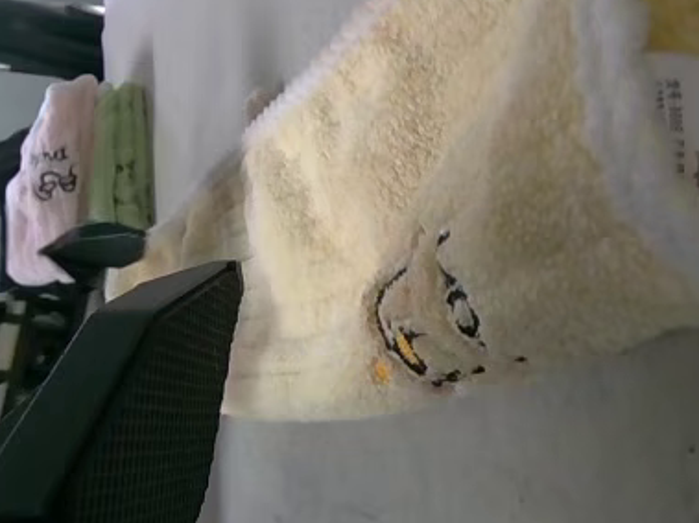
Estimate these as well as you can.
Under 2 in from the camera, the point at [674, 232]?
no
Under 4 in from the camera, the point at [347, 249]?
no
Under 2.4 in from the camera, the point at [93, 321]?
no
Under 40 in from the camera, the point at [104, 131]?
yes
